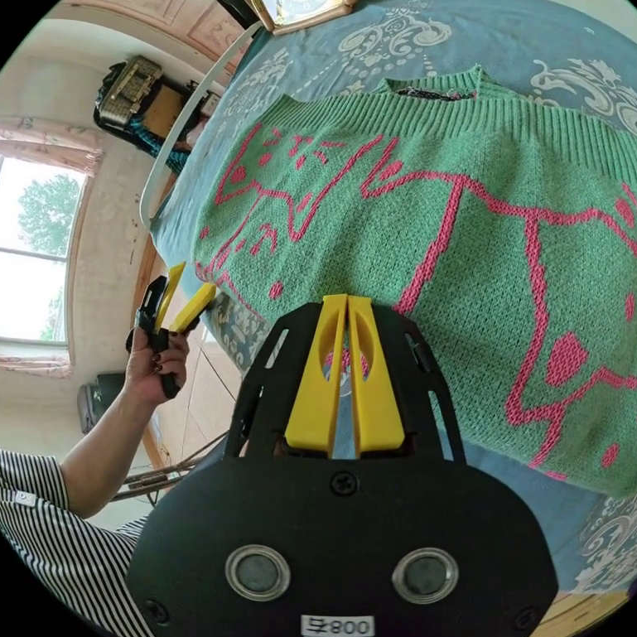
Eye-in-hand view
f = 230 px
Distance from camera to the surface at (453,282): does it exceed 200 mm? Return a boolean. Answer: false
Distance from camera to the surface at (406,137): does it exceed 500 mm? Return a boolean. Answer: false
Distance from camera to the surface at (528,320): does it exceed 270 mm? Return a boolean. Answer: false
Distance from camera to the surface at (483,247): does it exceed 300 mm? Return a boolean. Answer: false
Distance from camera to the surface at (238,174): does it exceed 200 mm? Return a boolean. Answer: true
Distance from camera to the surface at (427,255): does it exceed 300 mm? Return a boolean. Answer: false
